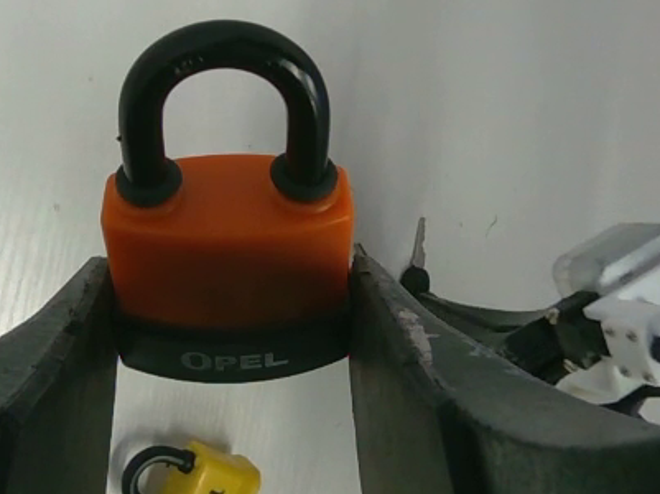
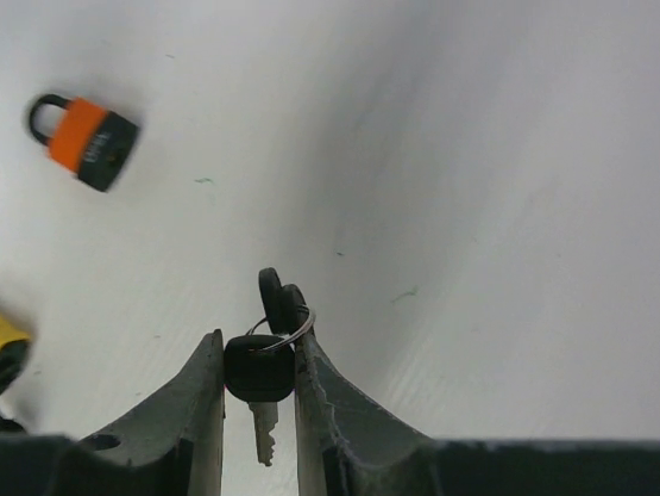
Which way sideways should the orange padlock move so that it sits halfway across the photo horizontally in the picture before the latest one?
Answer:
right
